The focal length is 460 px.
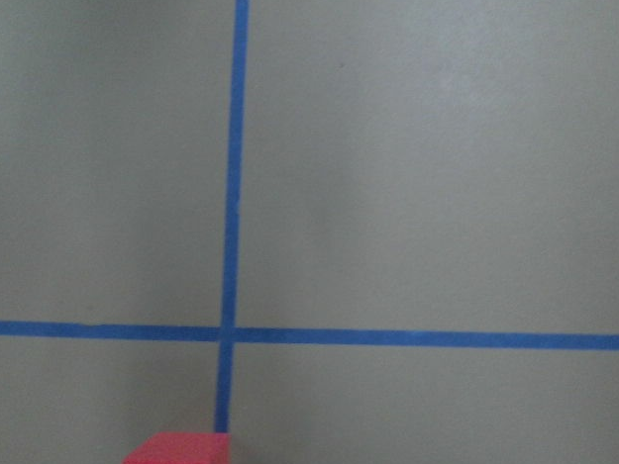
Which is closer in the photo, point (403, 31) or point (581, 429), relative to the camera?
point (581, 429)

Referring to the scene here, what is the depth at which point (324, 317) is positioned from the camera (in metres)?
0.306

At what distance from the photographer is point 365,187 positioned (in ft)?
1.029

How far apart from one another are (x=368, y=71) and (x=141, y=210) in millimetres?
188

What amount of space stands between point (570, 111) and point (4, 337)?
42.2 centimetres

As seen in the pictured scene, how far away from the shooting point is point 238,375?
305 mm

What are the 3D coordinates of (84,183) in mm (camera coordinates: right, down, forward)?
(-161, -35, 327)

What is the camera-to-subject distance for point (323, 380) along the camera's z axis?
302mm

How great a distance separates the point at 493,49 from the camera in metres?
0.319

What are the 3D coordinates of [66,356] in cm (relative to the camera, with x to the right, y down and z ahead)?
(-16.7, 8.6, 31.4)

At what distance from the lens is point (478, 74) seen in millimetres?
317

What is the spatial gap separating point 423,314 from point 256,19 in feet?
0.789

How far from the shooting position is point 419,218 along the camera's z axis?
30.9 cm

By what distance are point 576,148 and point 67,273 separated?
361 mm

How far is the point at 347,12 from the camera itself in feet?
1.077

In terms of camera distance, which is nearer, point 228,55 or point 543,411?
point 543,411

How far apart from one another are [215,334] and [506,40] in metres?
0.287

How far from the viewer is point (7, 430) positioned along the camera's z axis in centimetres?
31.1

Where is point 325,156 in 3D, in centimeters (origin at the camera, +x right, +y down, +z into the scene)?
(1.1, -5.2, 31.8)

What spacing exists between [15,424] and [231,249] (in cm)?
18.9

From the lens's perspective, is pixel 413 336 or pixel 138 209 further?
pixel 138 209
